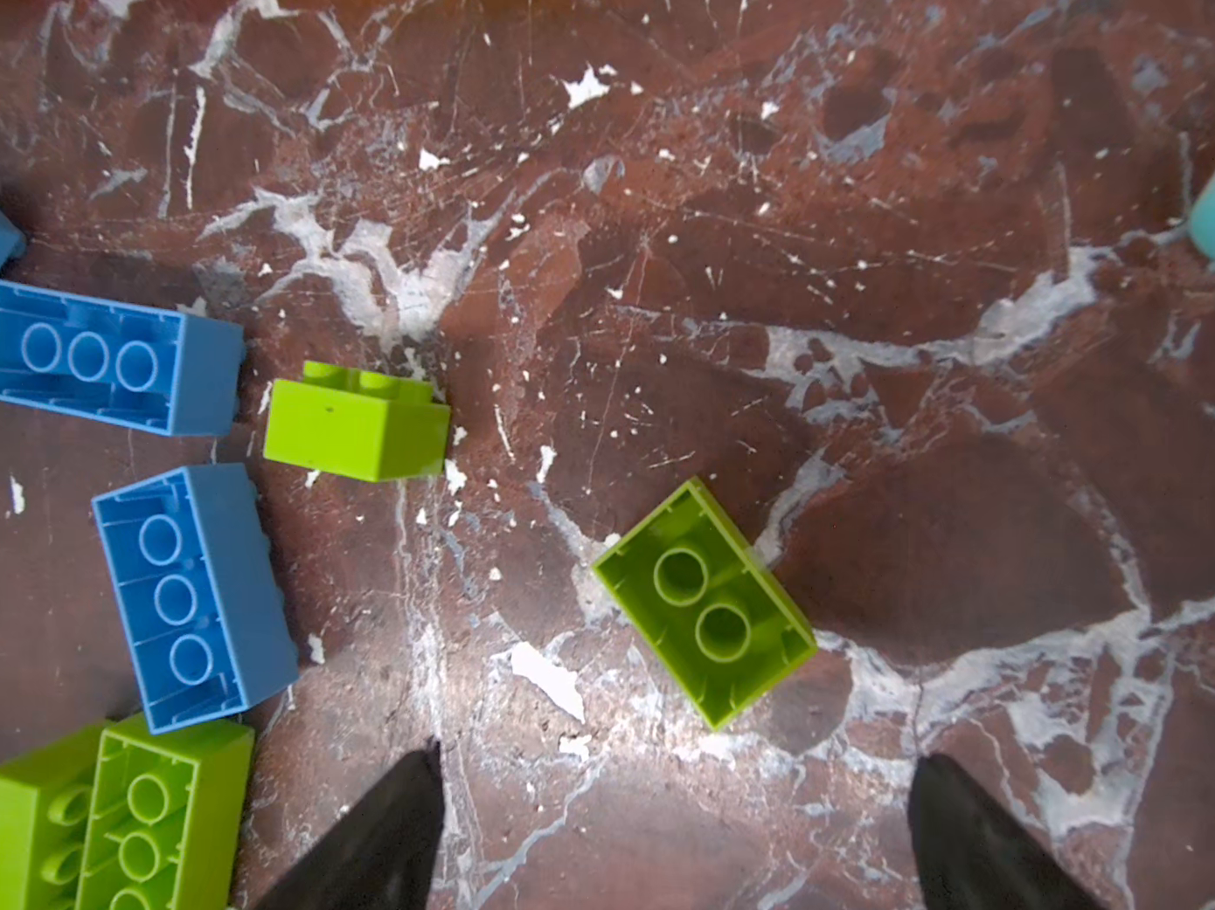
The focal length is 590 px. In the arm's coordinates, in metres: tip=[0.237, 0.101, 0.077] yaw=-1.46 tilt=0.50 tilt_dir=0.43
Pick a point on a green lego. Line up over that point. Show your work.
Green lego: at (710, 607)
Where the gripper would land: (695, 663)
Offset right in the picture ≈ 0.003 m
Offset up in the picture ≈ 0.013 m
Picture right, in the arm's axes = (cos(yaw), sin(yaw)) = (cos(-1.46), sin(-1.46)) = (0.111, -0.994)
Picture up, in the arm's axes = (-sin(yaw), cos(yaw)) = (0.994, 0.111)
Move = offset right · picture right + offset up · picture up = 0.003 · (0.111, -0.994) + 0.013 · (0.994, 0.111) = (0.013, -0.002) m
Goal = tip + move = (0.237, 0.101) + (0.013, -0.002) = (0.250, 0.099) m
Distance to move = √(0.013² + (-0.002)²) = 0.013 m
Lined up before the move (within 0.02 m)? 0.013 < 0.02, so yes
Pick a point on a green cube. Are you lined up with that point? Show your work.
Green cube: at (34, 793)
Where the gripper would land: (695, 663)
Offset right in the picture ≈ -0.185 m
Offset up in the picture ≈ -0.042 m
Picture right, in the arm's axes = (cos(yaw), sin(yaw)) = (cos(-1.46), sin(-1.46)) = (0.111, -0.994)
Picture up, in the arm's axes = (-sin(yaw), cos(yaw)) = (0.994, 0.111)
Move = offset right · picture right + offset up · picture up = -0.185 · (0.111, -0.994) + (-0.042) · (0.994, 0.111) = (-0.062, 0.179) m
Goal = tip + move = (0.237, 0.101) + (-0.062, 0.179) = (0.175, 0.280) m
Distance to move = √((-0.062)² + 0.179²) = 0.189 m
Lined up (within 0.02 m)? 0.189 ≥ 0.02, so no
